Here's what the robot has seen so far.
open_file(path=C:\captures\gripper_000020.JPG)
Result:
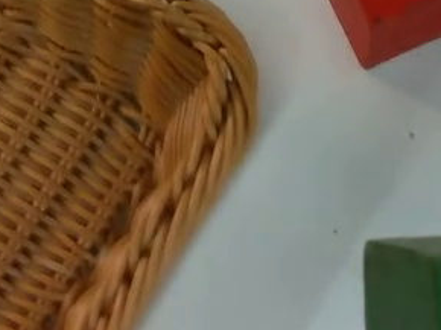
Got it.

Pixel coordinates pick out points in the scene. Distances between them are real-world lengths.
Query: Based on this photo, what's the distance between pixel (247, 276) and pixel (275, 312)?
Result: Somewhere around 1.7 cm.
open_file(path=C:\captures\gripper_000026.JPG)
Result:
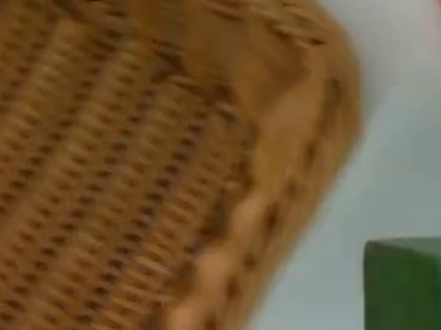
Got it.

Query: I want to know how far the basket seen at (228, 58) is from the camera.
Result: It's roughly 31.1 cm from the lens.
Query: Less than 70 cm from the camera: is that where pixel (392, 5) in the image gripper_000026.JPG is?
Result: yes
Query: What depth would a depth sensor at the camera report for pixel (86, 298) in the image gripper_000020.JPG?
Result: Its depth is about 28.9 cm.
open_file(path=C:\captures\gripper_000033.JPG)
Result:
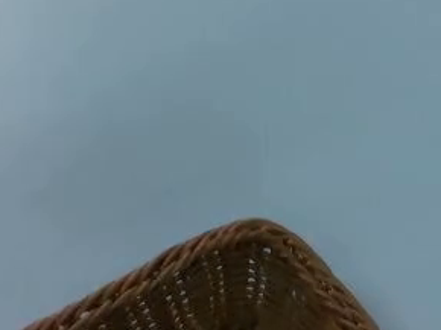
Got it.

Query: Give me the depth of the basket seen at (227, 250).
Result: 47.8 cm.
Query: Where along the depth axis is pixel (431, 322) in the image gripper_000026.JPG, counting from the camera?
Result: It's 10.3 cm away.
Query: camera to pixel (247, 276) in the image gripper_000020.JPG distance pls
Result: I'd estimate 33.4 cm.
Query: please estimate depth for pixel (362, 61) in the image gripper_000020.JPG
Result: Roughly 34.4 cm.
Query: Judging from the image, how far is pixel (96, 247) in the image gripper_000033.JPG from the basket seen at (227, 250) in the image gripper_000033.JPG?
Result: About 10.7 cm.
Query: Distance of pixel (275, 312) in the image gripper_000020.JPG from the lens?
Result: Somewhere near 33.0 cm.
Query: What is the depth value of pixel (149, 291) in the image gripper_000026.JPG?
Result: 32.1 cm, roughly.
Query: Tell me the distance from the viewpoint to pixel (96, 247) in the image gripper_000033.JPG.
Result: Maybe 55.3 cm.
